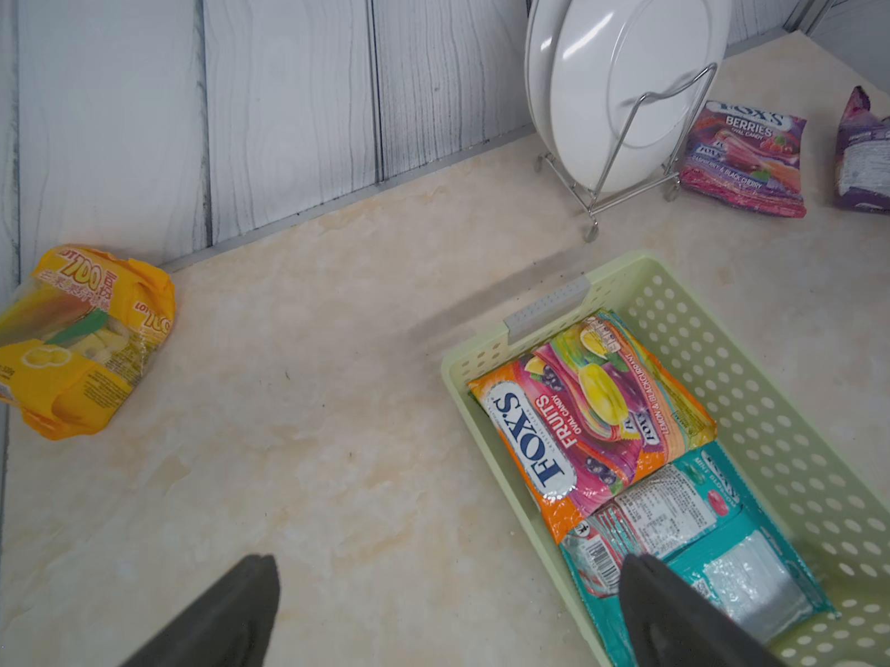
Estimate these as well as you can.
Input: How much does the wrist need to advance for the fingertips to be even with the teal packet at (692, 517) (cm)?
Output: 13.8 cm.
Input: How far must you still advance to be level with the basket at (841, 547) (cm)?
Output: Looks like 11.0 cm.
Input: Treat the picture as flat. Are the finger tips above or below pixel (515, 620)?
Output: The finger tips appear above pixel (515, 620) in the picture.
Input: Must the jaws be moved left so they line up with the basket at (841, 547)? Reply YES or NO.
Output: NO.
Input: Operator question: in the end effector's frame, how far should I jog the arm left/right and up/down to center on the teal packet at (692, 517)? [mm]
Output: Move the gripper 194 mm right and 143 mm down.
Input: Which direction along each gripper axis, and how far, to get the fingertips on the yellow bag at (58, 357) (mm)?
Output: The fingertips will meet the yellow bag at (58, 357) after a gripper-frame move of 348 mm left, 69 mm down and 242 mm forward.
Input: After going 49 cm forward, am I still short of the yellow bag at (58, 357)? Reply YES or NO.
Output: NO.
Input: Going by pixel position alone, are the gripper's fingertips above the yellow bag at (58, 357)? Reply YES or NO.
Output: NO.
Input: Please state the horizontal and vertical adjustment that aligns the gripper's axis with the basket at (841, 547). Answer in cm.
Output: In the gripper's frame, pointing the fingers straight at the basket at (841, 547) calls for a shift of 28.0 cm right and 13.9 cm down.
